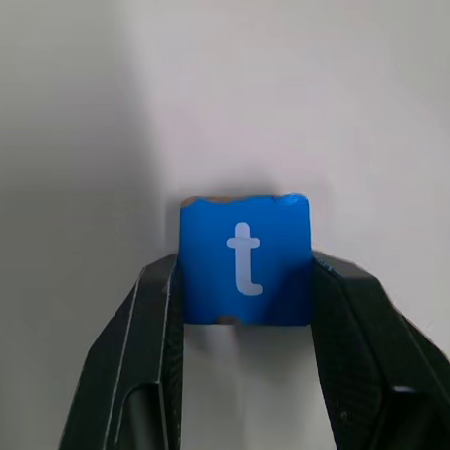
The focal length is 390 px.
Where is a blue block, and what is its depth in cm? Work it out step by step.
Pixel: (244, 248)
Edge pixels: (179, 259), (311, 259)
Size in pixels = 311 - 179 = 132 px
Actual size ~ 3.1 cm
Distance from the camera = focal length * actual size / size in pixels = 390 * 3.1 / 132 = 9.2 cm
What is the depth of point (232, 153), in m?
0.11
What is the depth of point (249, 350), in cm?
9.7
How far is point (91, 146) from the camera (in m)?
0.12
